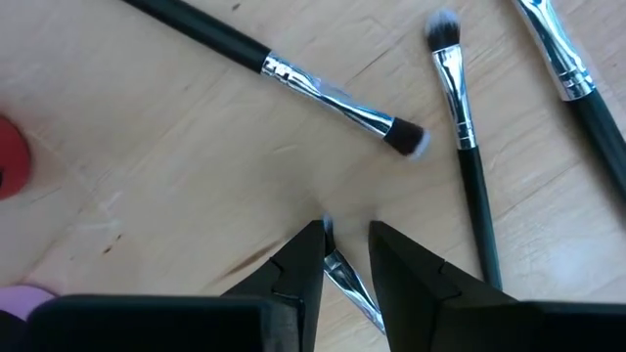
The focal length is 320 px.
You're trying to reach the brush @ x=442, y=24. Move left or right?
I'm going with right.

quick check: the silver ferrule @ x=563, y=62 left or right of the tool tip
From what I can see, right.

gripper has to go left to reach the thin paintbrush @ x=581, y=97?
no

